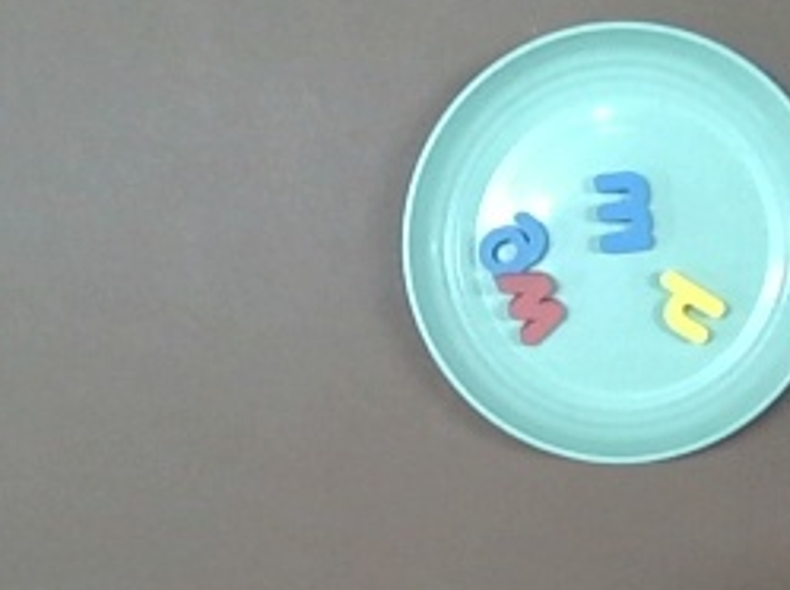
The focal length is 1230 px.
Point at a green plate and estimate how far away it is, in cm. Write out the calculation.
Location: (620, 166)
Edge pixels: (621, 23), (621, 461)
Apparent size = 461 − 23 = 438 px
Real size ≈ 19.9 cm
Depth = focal length × real size / apparent size = 1230 × 19.9 / 438 = 55.9 cm
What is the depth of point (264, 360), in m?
0.601
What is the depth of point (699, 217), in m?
0.579
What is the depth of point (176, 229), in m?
0.594
